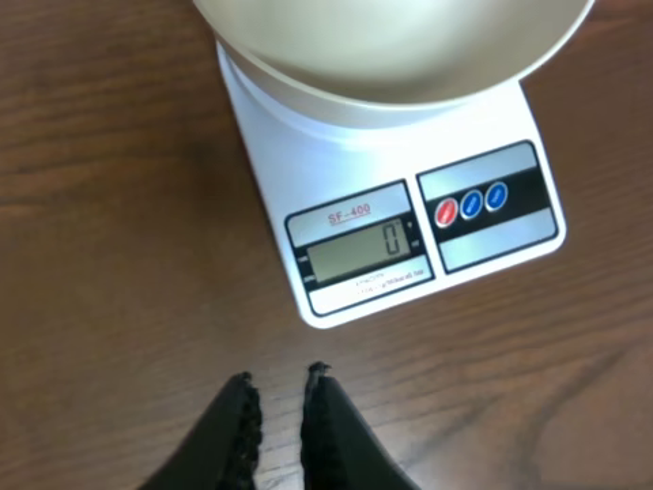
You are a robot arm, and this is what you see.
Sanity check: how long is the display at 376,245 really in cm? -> 5.1 cm.
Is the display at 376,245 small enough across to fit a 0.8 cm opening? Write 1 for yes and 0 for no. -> 0
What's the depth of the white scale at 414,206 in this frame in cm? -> 23.1 cm.
